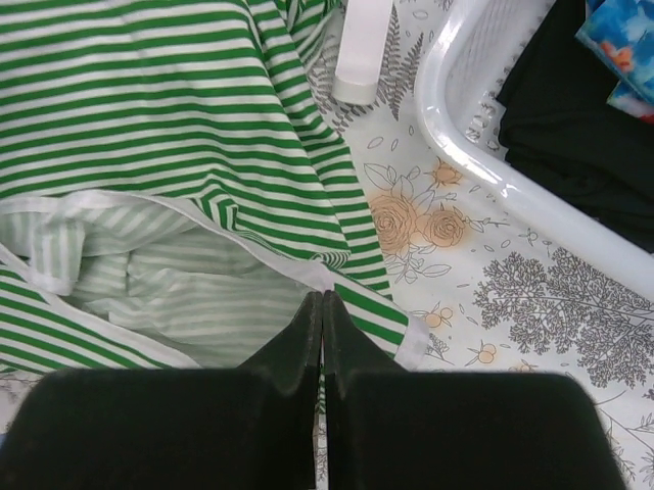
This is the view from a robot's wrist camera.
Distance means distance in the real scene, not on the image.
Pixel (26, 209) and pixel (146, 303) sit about 98 mm from each other.
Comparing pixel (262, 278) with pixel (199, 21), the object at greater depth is pixel (262, 278).
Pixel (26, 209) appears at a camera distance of 259 mm.
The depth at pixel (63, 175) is 269 mm.
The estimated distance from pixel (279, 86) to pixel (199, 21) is 54 mm.
